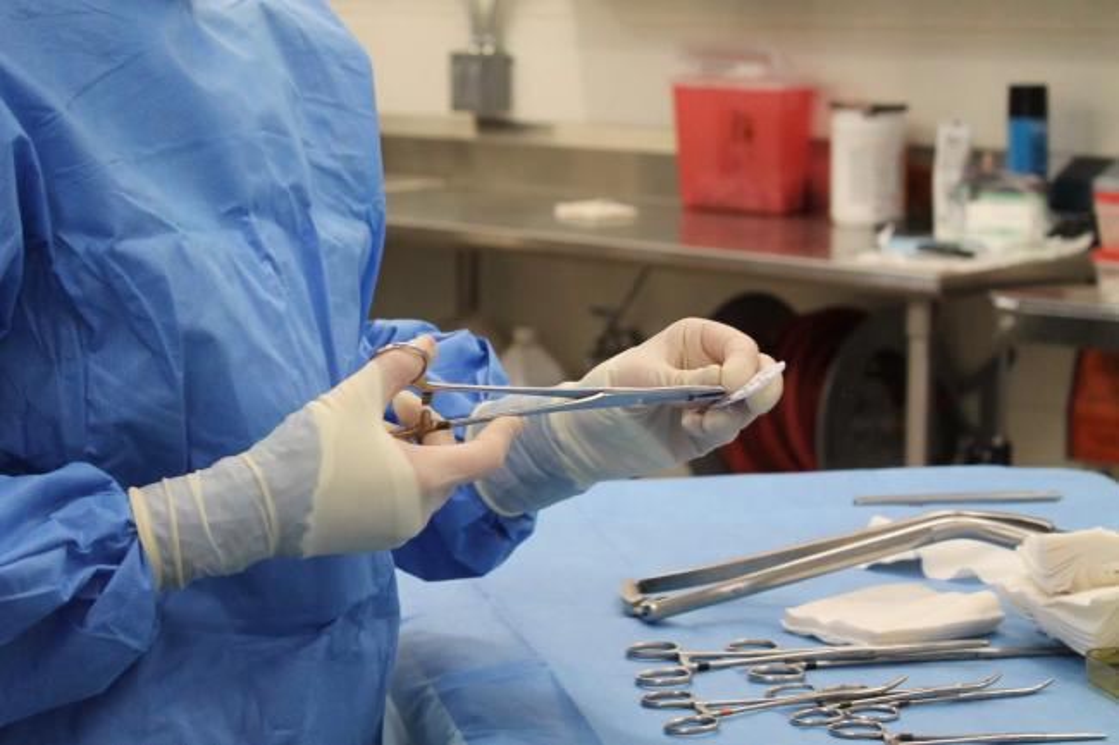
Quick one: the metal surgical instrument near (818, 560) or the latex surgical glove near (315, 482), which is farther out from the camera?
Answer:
The metal surgical instrument.
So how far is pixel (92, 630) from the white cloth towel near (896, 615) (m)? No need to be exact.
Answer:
0.5 m.
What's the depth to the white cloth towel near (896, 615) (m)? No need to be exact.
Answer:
1.7 m.
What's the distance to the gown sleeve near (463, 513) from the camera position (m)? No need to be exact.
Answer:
1.7 m.
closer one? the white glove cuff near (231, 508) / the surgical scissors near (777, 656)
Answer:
The white glove cuff.
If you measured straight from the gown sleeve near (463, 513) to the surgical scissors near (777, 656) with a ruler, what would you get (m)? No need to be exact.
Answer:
0.2 m.
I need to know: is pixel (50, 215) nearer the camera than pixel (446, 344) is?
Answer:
Yes.
